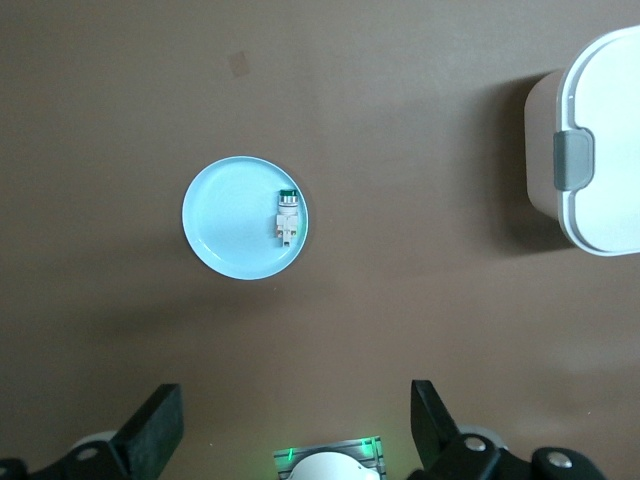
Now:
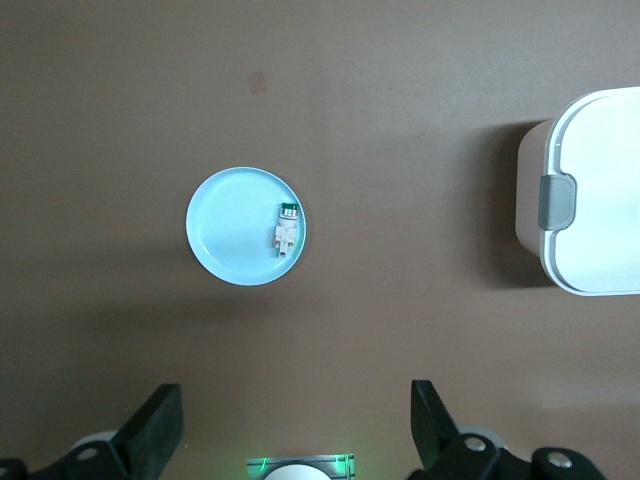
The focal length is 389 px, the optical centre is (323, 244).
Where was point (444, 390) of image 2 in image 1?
[466, 364]
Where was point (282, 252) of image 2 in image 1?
[286, 241]
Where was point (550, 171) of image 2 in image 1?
[564, 127]
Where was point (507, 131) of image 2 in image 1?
[511, 88]
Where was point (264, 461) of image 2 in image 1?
[290, 451]
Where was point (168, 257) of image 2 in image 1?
[168, 258]
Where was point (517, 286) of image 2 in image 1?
[533, 251]
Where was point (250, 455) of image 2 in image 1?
[275, 447]
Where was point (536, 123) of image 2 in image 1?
[542, 76]
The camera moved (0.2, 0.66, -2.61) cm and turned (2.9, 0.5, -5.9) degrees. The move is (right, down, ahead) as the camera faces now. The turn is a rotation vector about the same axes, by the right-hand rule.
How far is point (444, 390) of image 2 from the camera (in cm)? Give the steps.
Same point in image 1: (466, 364)
Lens distortion: small
With the camera's turn undone = (466, 364) rotated by (-2.9, -0.5, 5.9) degrees = (450, 400)
Shift in y = 400 - 390 = 10 px
Pixels from centre = 400 - 244 = 156 px
Depth = (focal length * move down - pixels from centre * move ahead) / shift = (389 * 0.66 - 156 * (-2.61)) / 10 = (256.74 - (-407.16)) / 10 = 663.9 / 10 = 66.4 cm
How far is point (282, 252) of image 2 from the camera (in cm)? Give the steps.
Same point in image 1: (286, 241)
Lens distortion: small
With the camera's turn undone = (286, 241) rotated by (-2.9, -0.5, 5.9) degrees = (282, 257)
Shift in y = 257 - 252 = 5 px, too small to triangulate
Depth ~ 59.0 cm
